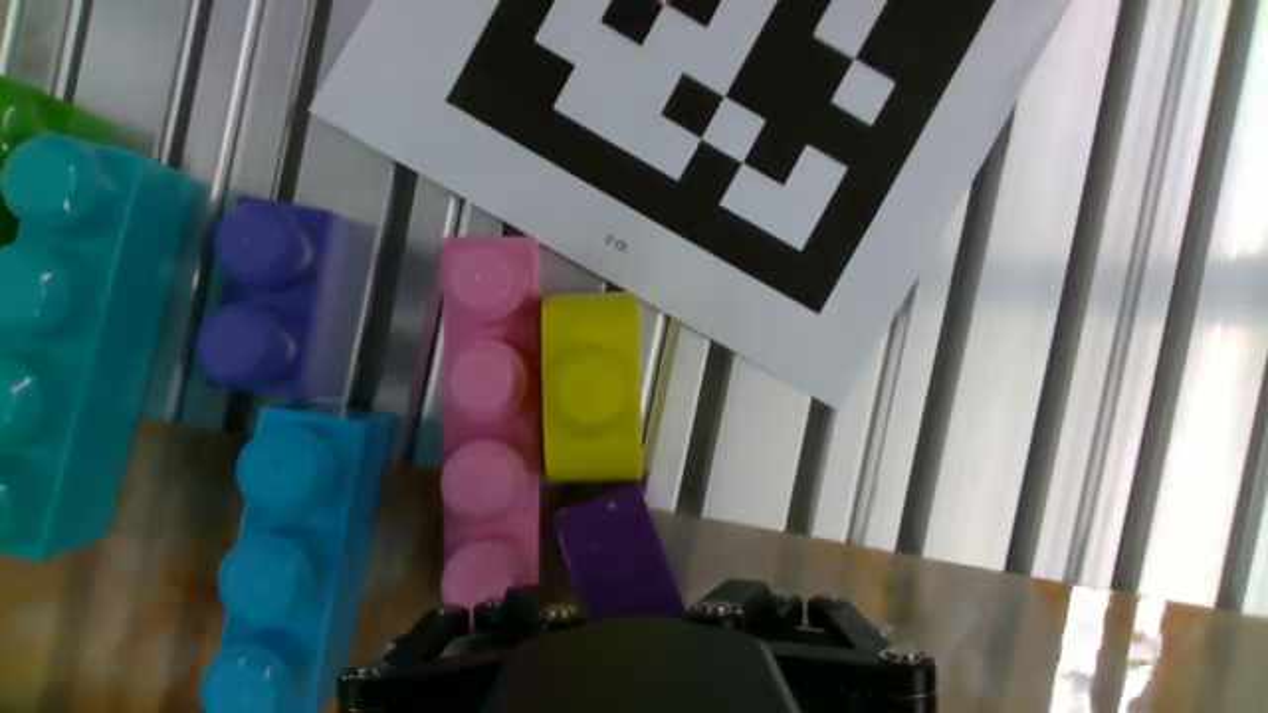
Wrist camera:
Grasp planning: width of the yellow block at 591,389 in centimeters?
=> 2.9
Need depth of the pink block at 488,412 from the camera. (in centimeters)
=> 27.6
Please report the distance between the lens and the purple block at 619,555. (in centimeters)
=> 28.4
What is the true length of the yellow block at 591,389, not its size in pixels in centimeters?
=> 5.9
